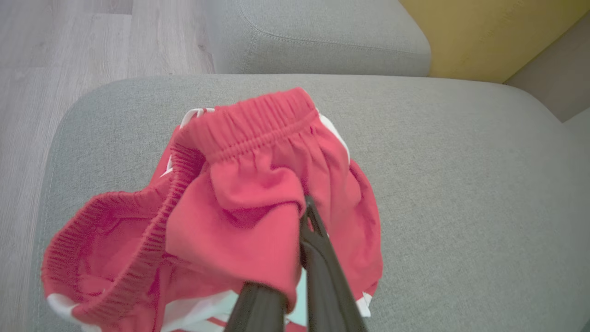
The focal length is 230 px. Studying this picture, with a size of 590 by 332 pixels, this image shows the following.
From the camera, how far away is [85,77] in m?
0.713

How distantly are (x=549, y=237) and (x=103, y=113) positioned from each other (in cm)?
73.9

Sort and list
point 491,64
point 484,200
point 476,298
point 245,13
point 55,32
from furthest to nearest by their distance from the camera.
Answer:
point 55,32, point 491,64, point 245,13, point 484,200, point 476,298

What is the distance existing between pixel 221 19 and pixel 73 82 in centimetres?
54.8

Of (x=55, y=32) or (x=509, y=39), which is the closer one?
(x=509, y=39)

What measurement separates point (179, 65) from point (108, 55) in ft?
0.763

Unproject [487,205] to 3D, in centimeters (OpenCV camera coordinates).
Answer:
(33.3, 6.9, 39.1)

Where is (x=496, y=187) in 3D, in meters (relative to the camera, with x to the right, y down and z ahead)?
(0.375, 0.040, 0.421)

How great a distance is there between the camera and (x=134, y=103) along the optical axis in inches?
12.25

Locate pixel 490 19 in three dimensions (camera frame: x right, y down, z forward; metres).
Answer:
(0.478, -0.360, 0.543)

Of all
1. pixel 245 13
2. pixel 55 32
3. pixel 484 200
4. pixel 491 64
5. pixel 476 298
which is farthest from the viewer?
pixel 55 32

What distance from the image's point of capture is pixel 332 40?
22.00 inches

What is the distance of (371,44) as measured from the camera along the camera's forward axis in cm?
61.3

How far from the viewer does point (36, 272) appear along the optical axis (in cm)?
19.1

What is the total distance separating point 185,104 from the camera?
325 millimetres

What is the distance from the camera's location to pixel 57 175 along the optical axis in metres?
0.244

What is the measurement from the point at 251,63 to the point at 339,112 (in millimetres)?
225

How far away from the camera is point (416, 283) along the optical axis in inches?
10.85

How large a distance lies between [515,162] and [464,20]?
1.255ft

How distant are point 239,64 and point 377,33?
1.345ft

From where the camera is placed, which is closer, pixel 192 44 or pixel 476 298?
pixel 476 298

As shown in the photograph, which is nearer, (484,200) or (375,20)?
(484,200)

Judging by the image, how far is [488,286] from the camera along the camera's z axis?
0.307 meters
